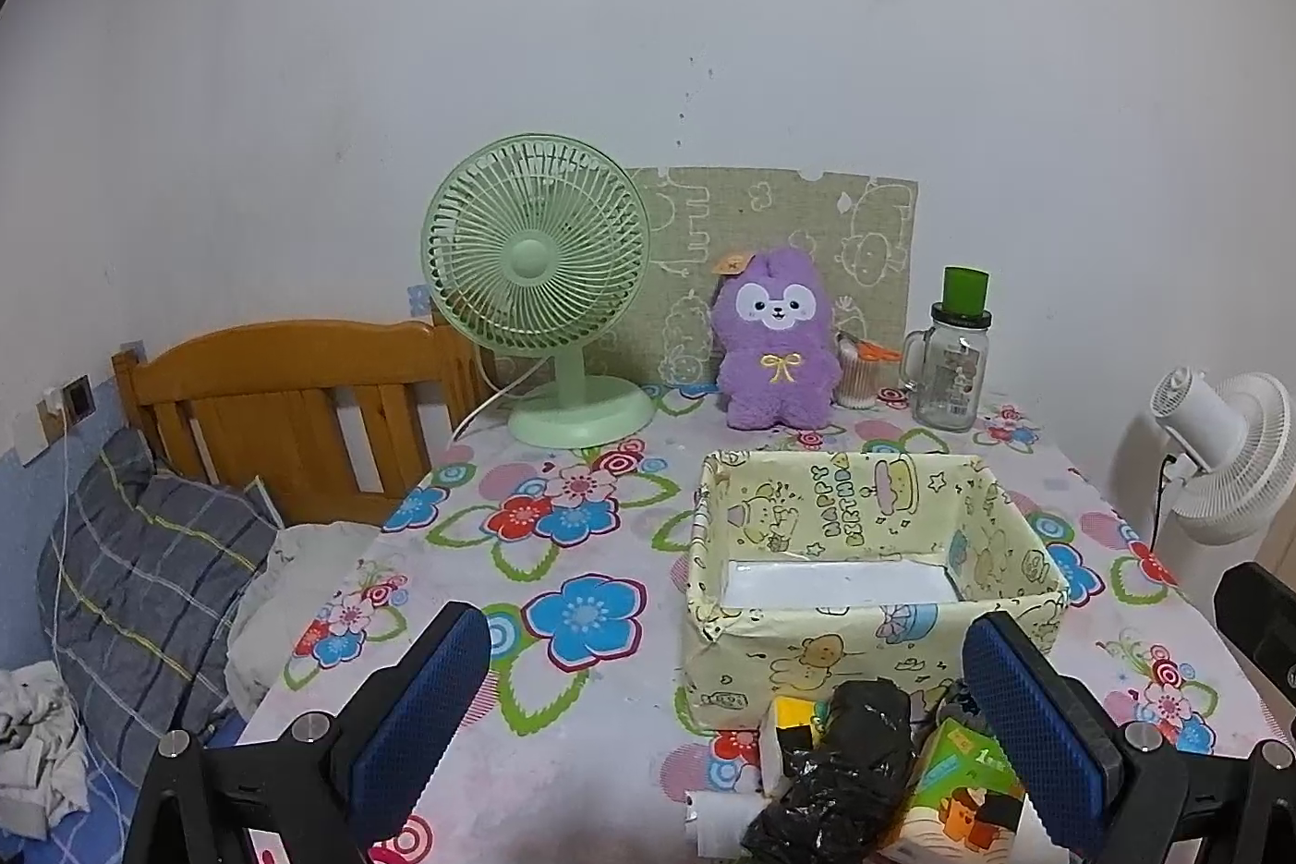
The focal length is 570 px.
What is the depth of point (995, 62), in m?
0.556
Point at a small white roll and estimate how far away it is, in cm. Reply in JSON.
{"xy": [719, 821], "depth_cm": 22.1}
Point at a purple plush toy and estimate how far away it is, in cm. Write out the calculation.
Location: (773, 345)
Opposite edges: (718, 346), (836, 334)
Apparent span = sqrt((836 - 718)^2 + (346 - 334)^2) = 119 px
Actual span ≈ 13.7 cm
Depth = focal length * actual span / apparent span = 570 * 13.7 / 119 = 65.6 cm
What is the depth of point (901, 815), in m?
0.191
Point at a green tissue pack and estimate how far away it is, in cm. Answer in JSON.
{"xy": [958, 806], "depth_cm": 18.8}
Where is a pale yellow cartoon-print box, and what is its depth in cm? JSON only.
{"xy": [866, 630], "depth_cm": 24.1}
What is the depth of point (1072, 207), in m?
0.640
